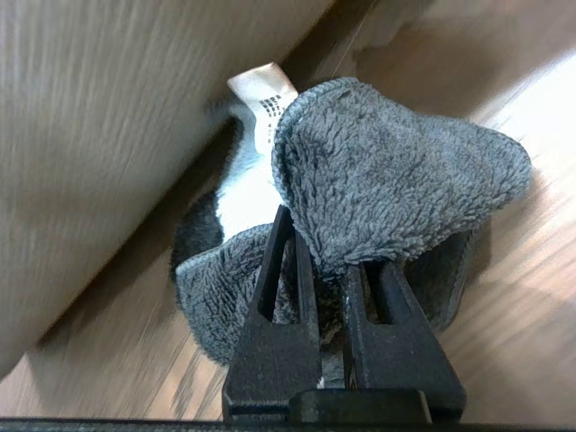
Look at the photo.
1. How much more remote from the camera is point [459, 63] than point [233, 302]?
approx. 3.3 centimetres
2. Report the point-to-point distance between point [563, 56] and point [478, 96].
approx. 3.0 centimetres
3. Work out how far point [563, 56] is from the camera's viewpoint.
approx. 13.8 centimetres
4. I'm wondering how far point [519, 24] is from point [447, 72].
approx. 3.0 centimetres
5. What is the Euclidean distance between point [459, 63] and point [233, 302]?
approx. 13.2 centimetres
